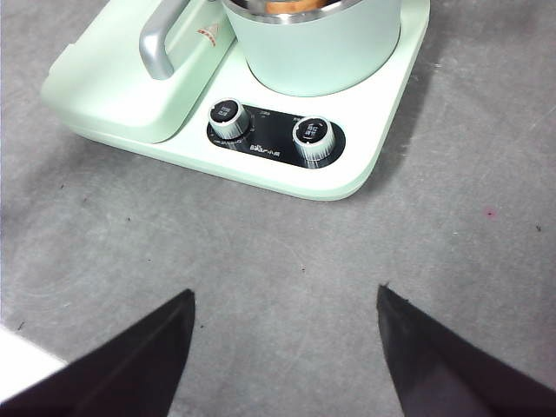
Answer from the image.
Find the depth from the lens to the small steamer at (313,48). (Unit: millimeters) 314 millimeters.
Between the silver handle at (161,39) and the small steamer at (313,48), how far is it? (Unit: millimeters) 138 millimeters.
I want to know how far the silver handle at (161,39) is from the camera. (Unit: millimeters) 349 millimeters.
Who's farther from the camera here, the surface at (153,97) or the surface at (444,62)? The surface at (444,62).
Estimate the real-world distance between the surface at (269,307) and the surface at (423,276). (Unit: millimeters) 131 millimeters.
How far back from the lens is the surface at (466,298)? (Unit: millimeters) 307 millimeters.
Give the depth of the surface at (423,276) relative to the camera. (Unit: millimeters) 322 millimeters.
